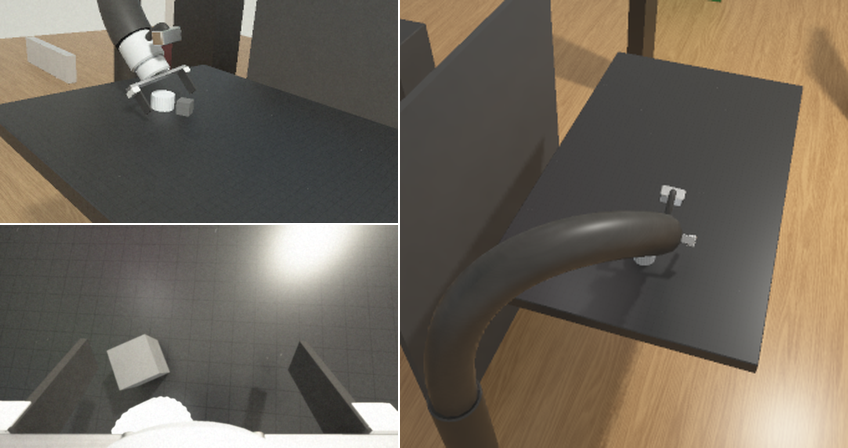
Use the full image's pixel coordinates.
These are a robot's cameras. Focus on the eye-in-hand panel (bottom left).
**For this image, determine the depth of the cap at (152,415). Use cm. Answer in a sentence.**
From the viewpoint of this photo, the cap at (152,415) is 10.5 cm away.

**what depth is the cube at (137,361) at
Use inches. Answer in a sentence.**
Looking through the camera, the cube at (137,361) is about 4.4 in away.

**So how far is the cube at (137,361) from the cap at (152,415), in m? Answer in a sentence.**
Measured point to point, the cube at (137,361) and the cap at (152,415) are 0.032 m apart.

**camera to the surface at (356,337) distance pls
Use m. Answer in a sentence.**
Looking through the camera, the surface at (356,337) is about 0.129 m away.

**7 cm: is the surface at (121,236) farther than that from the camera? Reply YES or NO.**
YES

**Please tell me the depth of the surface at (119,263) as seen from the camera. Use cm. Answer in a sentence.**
From the viewpoint of this photo, the surface at (119,263) is 15.4 cm away.

